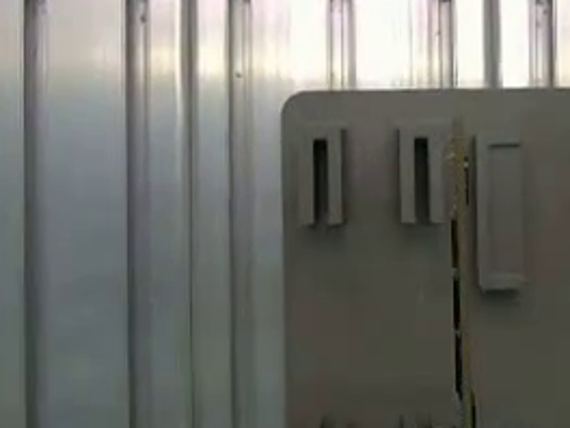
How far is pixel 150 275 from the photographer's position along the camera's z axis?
0.348 meters

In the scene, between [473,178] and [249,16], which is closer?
[473,178]

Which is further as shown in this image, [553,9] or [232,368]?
[232,368]

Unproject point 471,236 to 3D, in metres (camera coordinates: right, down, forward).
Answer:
(0.071, 0.009, 0.319)

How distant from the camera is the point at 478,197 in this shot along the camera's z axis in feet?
1.016

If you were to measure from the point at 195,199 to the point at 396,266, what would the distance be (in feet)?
0.272

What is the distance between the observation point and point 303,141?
0.308 m

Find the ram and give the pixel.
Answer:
[460, 260]

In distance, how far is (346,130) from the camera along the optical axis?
326 mm

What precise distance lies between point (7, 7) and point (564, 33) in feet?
0.722

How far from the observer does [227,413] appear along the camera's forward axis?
34.7cm

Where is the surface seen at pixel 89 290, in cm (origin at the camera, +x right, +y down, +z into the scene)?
(-7.4, 2.9, 35.1)

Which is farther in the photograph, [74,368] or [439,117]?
[74,368]

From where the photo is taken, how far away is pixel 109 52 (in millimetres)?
345

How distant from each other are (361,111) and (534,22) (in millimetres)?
78

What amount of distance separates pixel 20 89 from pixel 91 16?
0.131 feet

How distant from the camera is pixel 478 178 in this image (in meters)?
0.309

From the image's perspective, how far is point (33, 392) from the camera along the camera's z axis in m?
0.355
